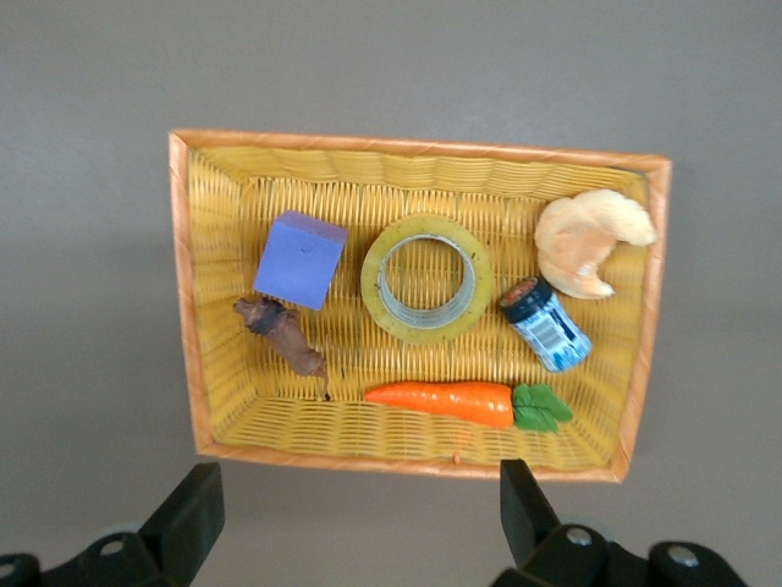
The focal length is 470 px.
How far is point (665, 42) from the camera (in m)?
0.400
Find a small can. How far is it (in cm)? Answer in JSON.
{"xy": [530, 306], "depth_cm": 40.8}
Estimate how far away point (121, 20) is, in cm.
41.1
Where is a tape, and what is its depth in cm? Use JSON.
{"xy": [438, 324], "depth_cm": 41.4}
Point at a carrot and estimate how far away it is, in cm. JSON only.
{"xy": [482, 402], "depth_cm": 44.1}
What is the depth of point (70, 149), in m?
0.437
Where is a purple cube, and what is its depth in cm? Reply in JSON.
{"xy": [306, 245], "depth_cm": 38.1}
